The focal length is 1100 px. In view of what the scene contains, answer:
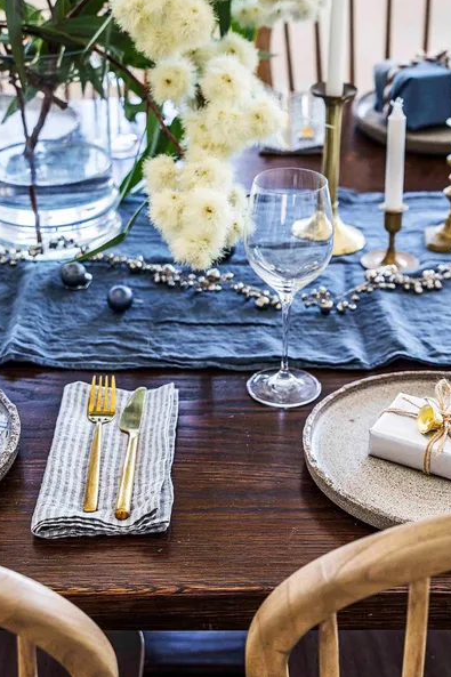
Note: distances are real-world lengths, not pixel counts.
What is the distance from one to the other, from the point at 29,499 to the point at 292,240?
1.09 feet

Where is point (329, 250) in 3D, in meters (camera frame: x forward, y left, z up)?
(1.04, -0.10, 0.08)

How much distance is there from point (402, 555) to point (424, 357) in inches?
20.3

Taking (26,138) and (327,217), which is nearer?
(327,217)

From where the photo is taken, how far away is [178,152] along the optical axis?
116 centimetres

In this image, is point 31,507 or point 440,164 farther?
point 440,164

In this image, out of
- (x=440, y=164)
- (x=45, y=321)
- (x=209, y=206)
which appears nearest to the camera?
(x=209, y=206)

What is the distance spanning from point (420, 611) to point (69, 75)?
73cm

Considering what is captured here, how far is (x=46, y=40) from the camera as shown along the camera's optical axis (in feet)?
3.77

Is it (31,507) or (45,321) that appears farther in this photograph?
(45,321)

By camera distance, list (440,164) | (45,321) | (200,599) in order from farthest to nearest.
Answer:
(440,164)
(45,321)
(200,599)

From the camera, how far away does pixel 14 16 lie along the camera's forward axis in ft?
3.50

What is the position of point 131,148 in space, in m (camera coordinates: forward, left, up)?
(1.57, 0.13, 0.27)

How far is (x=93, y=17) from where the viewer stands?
1120 mm

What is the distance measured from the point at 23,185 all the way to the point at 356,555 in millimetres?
761

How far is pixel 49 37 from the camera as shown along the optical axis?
3.73ft

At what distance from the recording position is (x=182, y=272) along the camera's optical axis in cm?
129

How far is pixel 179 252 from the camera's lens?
984 mm

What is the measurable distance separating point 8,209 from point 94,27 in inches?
10.1

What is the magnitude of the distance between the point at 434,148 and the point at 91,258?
0.54m

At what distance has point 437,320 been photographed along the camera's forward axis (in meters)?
1.18

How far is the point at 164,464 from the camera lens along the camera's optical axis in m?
0.95

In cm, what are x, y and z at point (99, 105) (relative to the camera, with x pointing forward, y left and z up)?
(123, 14, 26)
